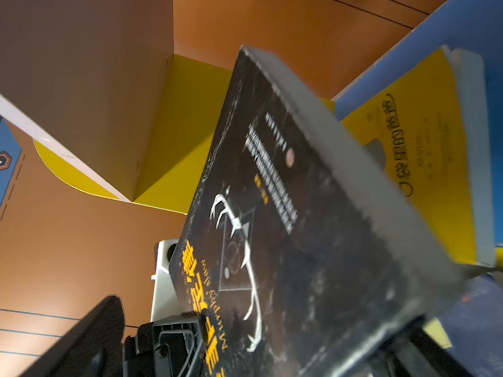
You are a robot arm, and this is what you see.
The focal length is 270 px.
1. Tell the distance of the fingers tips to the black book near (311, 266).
~2.8 cm
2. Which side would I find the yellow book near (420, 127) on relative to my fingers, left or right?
Right
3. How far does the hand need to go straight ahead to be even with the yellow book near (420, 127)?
~14.3 cm
